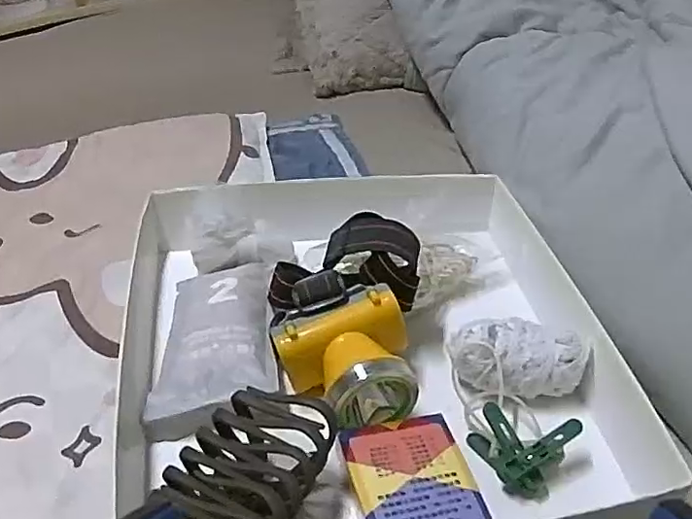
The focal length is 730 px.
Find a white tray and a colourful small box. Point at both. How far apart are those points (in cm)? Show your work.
White tray: pixel (625, 462), depth ≈ 38.4 cm
Colourful small box: pixel (414, 488), depth ≈ 34.6 cm
Offset in the image plane ≈ 11.6 cm
Depth offset = 38.4 − 34.6 = 3.8 cm
Distance = √(offset in the image plane² + depth offset²) = √(11.6² + 3.8²) = 12.2 cm
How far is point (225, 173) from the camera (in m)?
0.601
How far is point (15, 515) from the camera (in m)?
0.344
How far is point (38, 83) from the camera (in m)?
0.840
